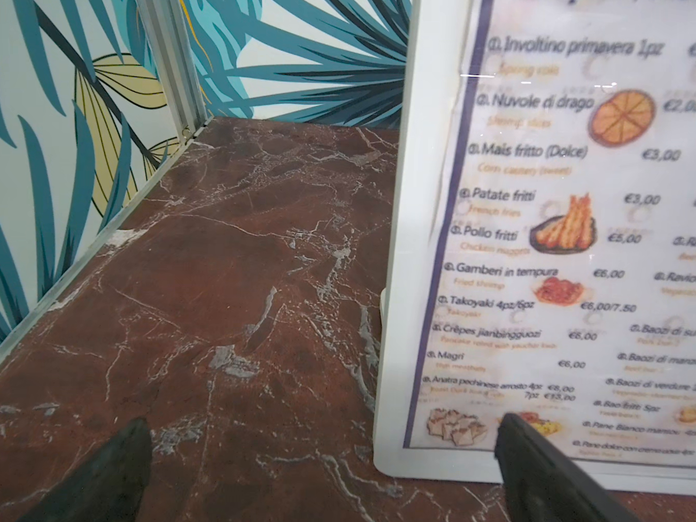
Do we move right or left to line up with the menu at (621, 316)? right
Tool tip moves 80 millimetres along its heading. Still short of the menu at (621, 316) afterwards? no
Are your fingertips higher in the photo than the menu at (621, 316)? no
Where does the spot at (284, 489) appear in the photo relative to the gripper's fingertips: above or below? below
